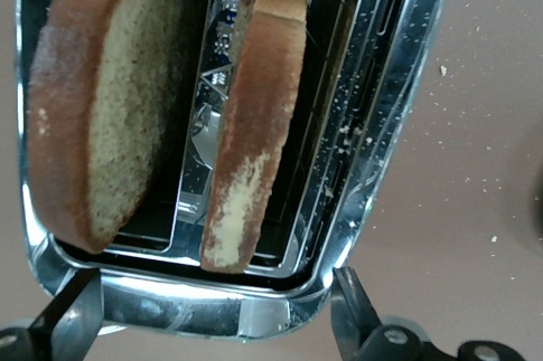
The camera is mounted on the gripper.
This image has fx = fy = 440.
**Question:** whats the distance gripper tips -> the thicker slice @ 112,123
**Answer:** Estimated at 7.4 cm.

